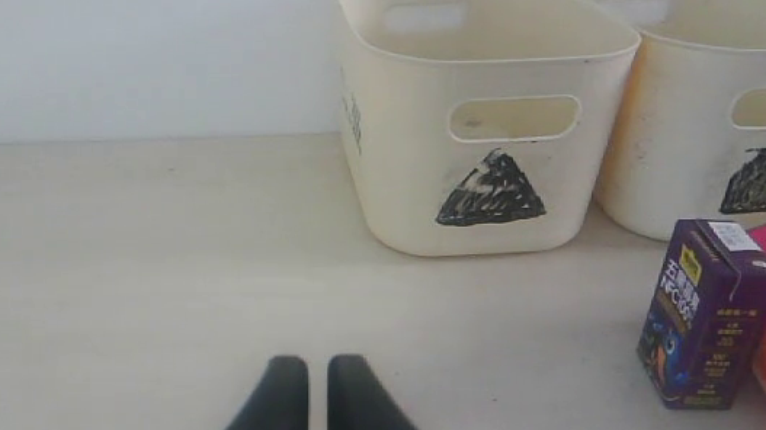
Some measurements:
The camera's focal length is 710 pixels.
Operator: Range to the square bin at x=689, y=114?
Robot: 18.0 in
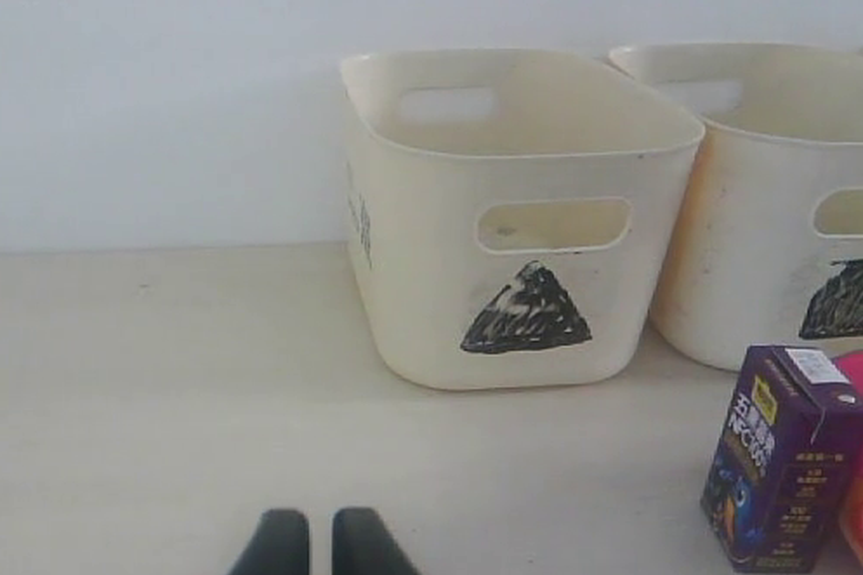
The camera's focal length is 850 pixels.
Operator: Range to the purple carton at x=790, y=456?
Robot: 13.2 in
